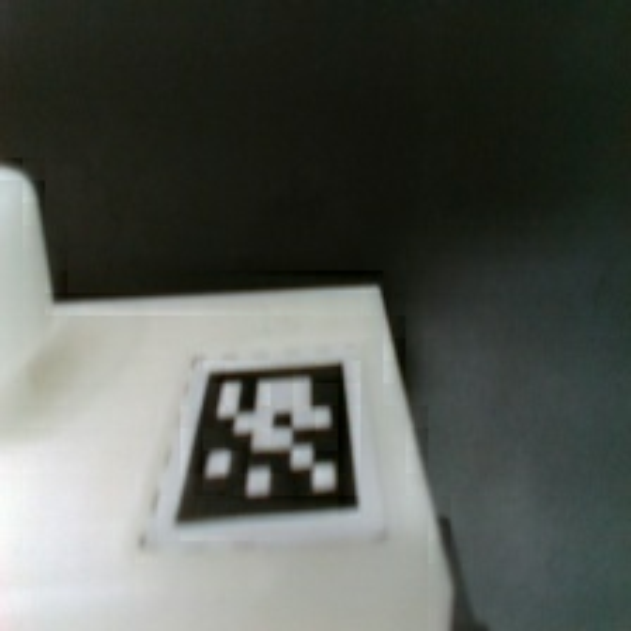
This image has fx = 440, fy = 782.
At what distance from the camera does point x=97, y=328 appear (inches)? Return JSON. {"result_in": 3.2}
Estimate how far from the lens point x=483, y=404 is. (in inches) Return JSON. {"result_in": 3.6}
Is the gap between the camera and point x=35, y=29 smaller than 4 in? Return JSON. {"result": true}
